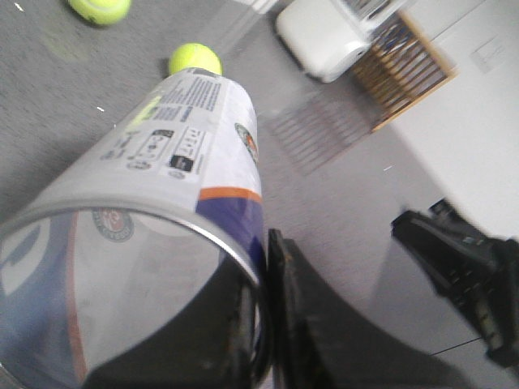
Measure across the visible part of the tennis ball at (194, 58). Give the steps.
True size ≈ 6.2 cm
Edge pixels: (170, 58), (219, 59)
Apparent size = √((219 - 170)² + (59 - 58)²) = 49 px
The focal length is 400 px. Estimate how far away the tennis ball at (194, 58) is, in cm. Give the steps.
Distance from the camera = focal length · true size / apparent size = 400 · 6.2 / 49 = 50.6 cm
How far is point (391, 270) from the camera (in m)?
0.671
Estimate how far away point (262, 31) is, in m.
0.861
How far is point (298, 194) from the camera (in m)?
0.578
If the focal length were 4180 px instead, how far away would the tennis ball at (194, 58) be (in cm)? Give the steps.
Distance from the camera = focal length · true size / apparent size = 4180 · 6.2 / 49 = 528.9 cm
